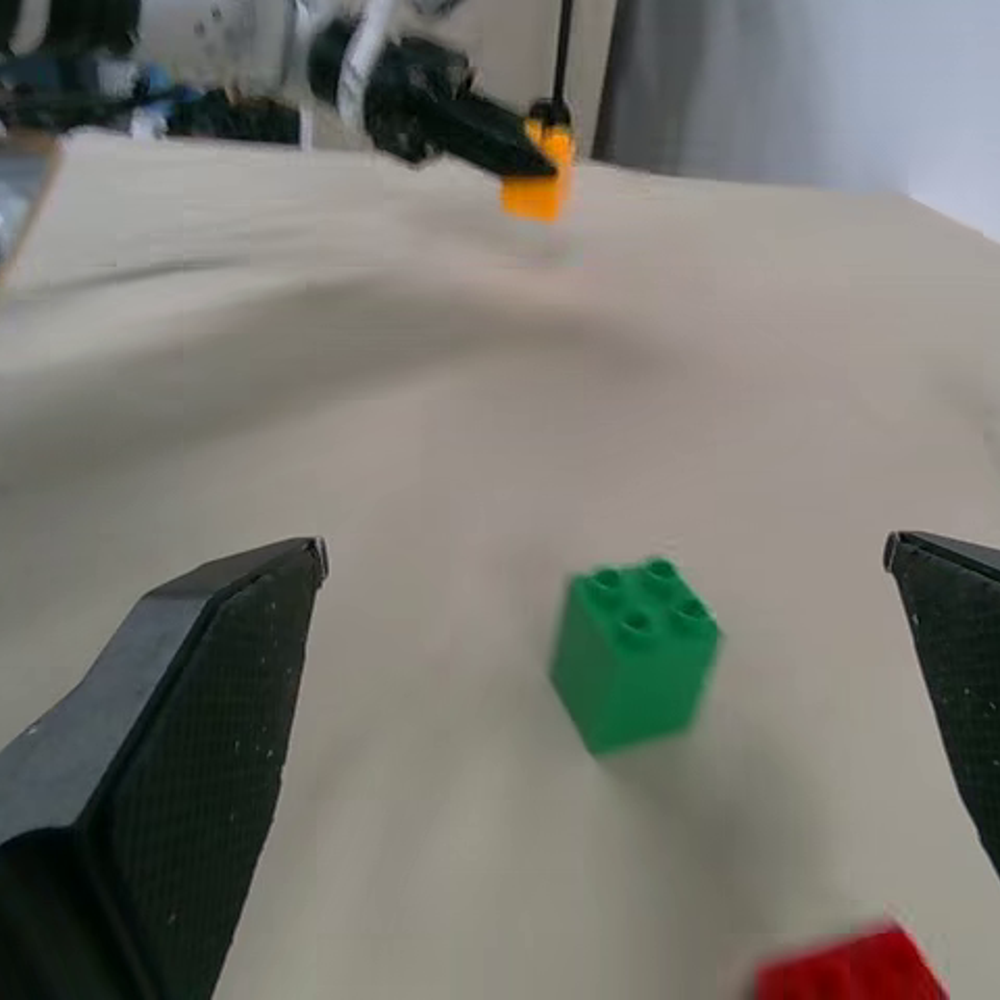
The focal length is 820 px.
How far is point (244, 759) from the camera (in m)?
0.076
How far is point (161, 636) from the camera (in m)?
0.070
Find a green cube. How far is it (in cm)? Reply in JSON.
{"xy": [636, 644], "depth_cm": 20.0}
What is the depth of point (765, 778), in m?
0.221
